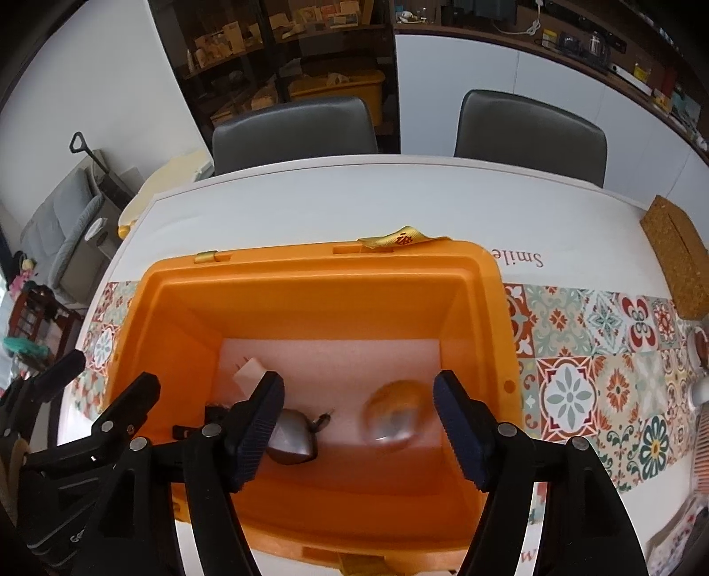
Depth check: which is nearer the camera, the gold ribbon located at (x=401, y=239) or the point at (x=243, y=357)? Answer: gold ribbon located at (x=401, y=239)
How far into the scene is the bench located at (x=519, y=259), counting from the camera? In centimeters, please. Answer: 32.9
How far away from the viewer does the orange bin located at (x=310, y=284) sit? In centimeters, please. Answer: 19.4
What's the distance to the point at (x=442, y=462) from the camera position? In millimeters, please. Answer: 217
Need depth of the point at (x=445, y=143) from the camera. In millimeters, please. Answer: 815
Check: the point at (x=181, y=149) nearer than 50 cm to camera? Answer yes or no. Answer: no
